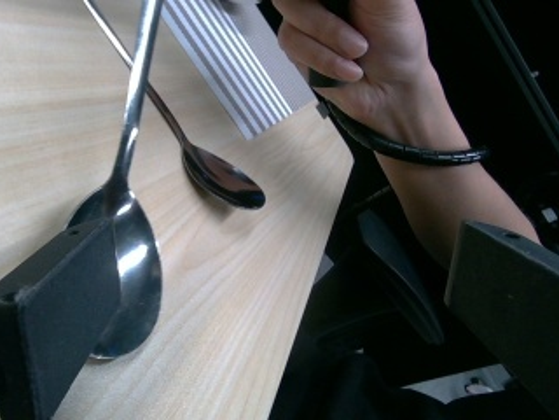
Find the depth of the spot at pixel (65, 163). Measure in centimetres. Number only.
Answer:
13.0
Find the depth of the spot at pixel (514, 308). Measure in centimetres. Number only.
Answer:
7.9
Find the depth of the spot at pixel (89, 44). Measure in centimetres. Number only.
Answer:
17.3
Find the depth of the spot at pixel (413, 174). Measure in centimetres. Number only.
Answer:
28.7
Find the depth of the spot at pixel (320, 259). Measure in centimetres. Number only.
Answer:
27.4
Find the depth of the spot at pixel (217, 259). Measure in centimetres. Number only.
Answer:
17.6
